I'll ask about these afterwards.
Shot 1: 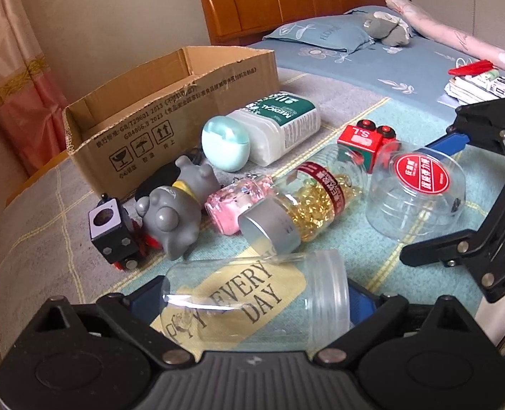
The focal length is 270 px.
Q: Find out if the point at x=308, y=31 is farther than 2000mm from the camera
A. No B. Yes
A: A
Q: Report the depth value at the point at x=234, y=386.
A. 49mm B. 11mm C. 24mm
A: A
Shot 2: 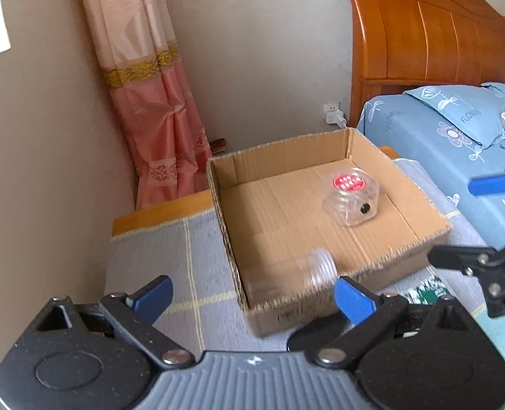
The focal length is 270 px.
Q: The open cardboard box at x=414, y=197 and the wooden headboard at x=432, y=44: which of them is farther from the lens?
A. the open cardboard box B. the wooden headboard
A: B
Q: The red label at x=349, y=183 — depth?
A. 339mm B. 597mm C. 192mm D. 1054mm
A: A
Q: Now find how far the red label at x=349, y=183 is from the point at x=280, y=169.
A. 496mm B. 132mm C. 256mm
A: B
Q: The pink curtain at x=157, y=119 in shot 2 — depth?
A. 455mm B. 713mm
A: B
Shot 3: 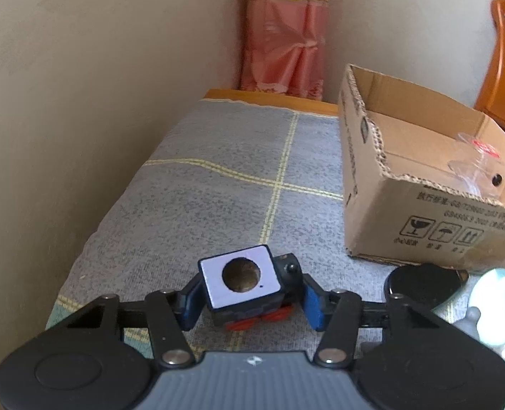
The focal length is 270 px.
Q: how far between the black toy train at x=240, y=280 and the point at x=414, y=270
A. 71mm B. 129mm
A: B
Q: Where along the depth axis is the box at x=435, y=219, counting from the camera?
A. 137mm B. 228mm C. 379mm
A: A
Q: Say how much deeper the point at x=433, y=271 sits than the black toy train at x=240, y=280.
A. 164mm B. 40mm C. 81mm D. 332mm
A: B
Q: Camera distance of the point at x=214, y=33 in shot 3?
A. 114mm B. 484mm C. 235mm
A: B
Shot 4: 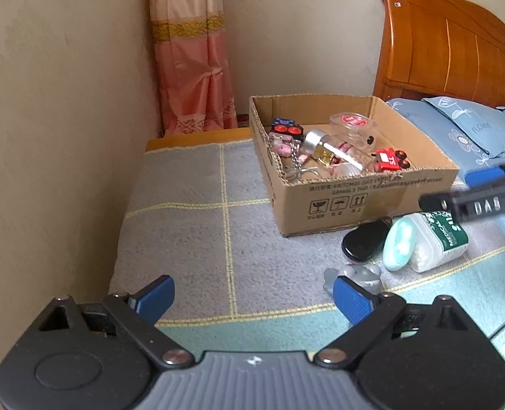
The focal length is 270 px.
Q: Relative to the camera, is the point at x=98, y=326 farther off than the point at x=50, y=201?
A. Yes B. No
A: B
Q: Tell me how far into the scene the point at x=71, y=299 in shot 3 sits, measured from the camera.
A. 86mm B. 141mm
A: B
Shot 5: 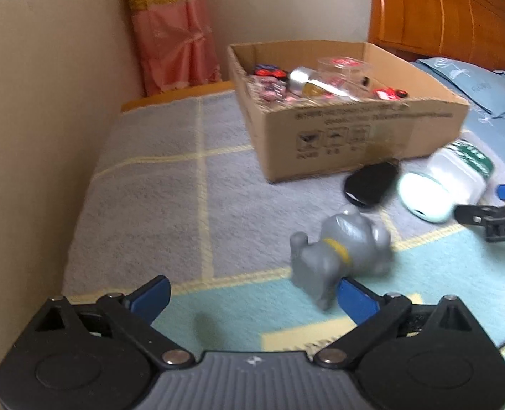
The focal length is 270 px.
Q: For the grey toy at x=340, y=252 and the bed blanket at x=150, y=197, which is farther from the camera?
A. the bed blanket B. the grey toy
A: A
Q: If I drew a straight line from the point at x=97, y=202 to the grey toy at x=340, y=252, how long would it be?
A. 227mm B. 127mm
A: A
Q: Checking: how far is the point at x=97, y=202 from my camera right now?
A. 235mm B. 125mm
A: A
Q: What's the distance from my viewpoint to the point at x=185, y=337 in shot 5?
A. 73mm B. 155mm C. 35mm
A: B
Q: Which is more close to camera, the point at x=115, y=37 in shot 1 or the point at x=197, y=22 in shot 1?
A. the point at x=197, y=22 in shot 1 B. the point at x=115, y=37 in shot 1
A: B
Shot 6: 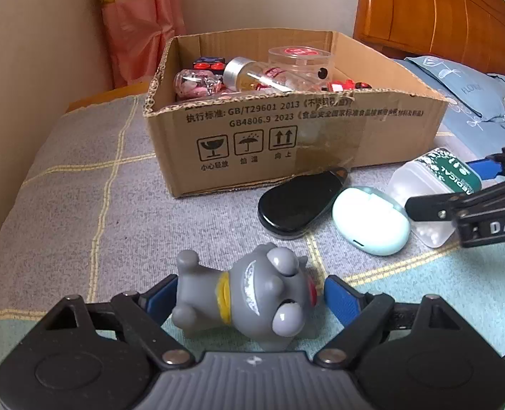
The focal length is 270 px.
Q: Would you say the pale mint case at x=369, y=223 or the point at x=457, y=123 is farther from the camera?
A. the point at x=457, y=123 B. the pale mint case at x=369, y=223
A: A
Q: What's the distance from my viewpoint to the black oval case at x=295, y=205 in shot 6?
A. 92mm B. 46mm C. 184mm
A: C
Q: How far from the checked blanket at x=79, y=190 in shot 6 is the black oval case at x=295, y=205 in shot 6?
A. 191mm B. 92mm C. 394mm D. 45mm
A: A
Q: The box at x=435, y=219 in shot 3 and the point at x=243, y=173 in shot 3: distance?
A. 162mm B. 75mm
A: A
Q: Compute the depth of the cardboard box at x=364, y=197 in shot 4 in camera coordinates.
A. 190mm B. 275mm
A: B
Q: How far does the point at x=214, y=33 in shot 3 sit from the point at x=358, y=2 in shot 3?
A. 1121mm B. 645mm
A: B
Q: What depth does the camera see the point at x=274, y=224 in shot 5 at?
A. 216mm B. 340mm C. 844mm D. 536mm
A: A
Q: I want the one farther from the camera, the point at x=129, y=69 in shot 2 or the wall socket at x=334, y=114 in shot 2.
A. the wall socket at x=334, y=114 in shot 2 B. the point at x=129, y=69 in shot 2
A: A
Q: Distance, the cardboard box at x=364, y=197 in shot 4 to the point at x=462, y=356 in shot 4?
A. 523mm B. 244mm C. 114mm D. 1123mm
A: B
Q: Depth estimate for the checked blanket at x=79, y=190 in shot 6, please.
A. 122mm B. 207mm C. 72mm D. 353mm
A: B
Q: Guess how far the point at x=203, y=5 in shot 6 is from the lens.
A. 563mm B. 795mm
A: B
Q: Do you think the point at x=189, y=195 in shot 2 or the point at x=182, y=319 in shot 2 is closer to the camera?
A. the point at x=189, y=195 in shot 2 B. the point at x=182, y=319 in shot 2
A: B
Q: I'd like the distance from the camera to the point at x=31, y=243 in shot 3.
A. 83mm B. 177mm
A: B
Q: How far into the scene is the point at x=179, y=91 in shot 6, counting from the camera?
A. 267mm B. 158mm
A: A
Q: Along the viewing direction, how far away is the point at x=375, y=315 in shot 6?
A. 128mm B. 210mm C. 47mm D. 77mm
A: D
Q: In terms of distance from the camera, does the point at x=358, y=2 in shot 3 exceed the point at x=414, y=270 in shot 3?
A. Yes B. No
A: A
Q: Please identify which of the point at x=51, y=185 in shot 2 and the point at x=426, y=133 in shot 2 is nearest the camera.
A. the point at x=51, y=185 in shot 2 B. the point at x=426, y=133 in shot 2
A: A
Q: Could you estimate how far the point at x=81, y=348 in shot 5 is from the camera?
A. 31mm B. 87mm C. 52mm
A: C
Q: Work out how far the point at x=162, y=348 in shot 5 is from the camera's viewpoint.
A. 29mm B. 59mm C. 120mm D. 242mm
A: B
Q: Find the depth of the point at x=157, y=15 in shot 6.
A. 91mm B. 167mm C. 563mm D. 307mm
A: C
